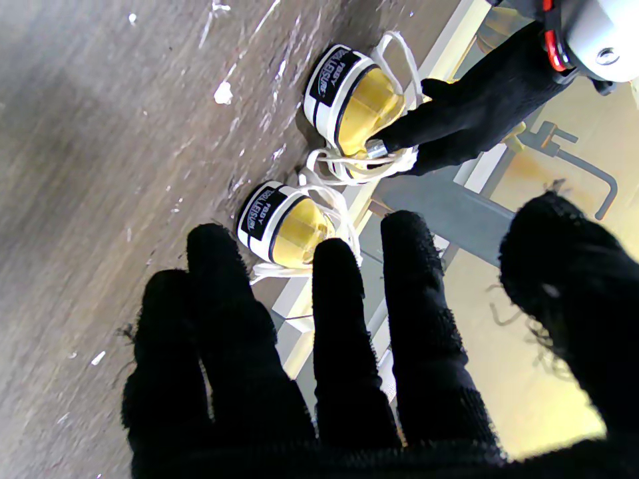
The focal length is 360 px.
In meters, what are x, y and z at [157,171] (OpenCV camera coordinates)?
(-0.082, -0.034, 0.186)

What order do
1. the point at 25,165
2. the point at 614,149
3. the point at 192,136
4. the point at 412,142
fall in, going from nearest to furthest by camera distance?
the point at 25,165 < the point at 192,136 < the point at 412,142 < the point at 614,149

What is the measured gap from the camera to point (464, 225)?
1.835 feet

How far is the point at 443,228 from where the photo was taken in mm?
567

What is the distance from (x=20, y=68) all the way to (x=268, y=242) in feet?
0.66

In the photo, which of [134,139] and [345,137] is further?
[345,137]

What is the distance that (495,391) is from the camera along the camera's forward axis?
539mm

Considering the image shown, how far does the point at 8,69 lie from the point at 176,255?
157 millimetres

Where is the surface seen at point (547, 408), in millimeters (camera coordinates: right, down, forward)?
(337, 250, 523)

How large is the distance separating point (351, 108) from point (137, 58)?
16.3cm

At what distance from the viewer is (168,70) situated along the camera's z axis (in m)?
0.16

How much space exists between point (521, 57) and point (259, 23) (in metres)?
0.17

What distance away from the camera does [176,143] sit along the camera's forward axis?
0.19 metres

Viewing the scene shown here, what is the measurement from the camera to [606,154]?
0.52 m

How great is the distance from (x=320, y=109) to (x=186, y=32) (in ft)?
0.45

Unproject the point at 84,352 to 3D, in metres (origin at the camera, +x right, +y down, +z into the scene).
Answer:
(-0.137, 0.066, 0.213)

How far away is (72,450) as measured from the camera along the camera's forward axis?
26.4cm

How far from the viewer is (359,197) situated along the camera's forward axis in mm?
579

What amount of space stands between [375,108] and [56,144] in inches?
8.05

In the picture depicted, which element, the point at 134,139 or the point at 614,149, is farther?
the point at 614,149

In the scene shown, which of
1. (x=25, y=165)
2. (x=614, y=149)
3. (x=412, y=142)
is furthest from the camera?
(x=614, y=149)

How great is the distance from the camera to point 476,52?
1.890 ft

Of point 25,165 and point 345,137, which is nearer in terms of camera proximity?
point 25,165
